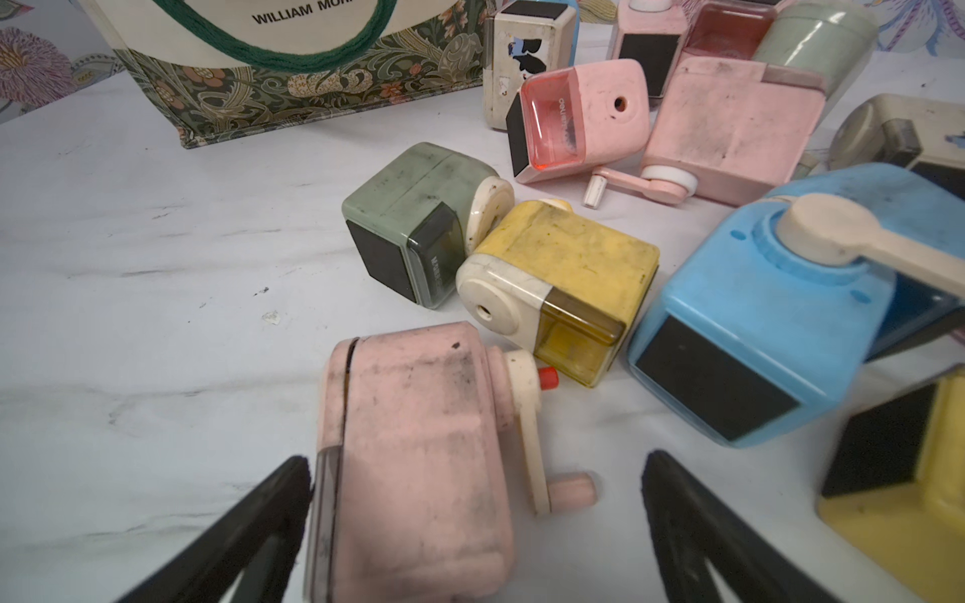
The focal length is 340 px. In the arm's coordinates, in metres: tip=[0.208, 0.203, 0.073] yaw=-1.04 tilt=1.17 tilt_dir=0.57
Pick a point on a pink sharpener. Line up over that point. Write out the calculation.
Pink sharpener: at (412, 448)
Going straight down, the gripper lands at: (474, 485)
Offset right in the picture ~ -0.020 m
Offset up in the picture ~ 0.009 m
Picture right, in the arm's axes = (cos(yaw), sin(yaw)) = (cos(-1.04), sin(-1.04)) = (0.506, -0.862)
Picture up, in the arm's axes = (-sin(yaw), cos(yaw)) = (0.862, 0.506)
Move = offset right * picture right + offset up * picture up = -0.020 * (0.506, -0.862) + 0.009 * (0.862, 0.506) = (-0.002, 0.022) m
New position = tip + move = (0.208, 0.203) + (-0.002, 0.022) = (0.206, 0.225) m
Length of the move = sqrt((-0.002)**2 + 0.022**2) = 0.022 m
Lined up already (within 0.02 m)? 0.022 >= 0.02, so no
